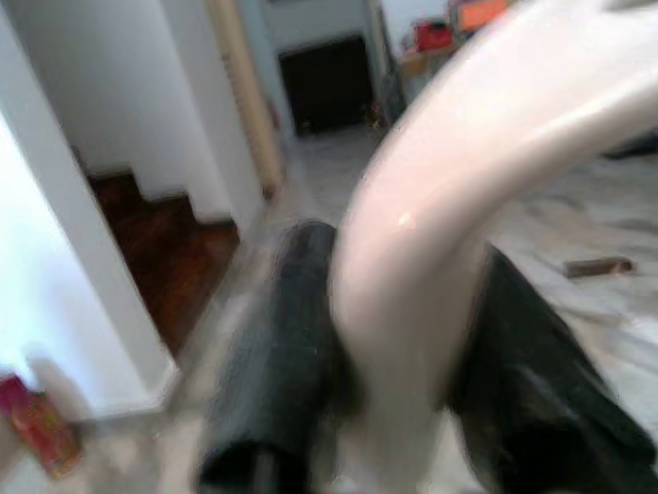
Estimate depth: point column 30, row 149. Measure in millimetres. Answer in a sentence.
The z-distance from the camera to point column 30, row 149 is 903mm.
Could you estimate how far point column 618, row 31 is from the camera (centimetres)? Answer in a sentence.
In this image, the depth of point column 618, row 31 is roughly 6cm.
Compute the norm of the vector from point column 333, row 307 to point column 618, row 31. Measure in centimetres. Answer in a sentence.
distance from point column 333, row 307 to point column 618, row 31 is roughly 6cm
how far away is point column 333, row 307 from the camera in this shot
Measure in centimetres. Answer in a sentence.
Relative to the camera, point column 333, row 307 sits at a depth of 6cm.
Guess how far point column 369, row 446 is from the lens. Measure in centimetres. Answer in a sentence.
Point column 369, row 446 is at a depth of 8cm.
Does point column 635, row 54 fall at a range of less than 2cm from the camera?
no
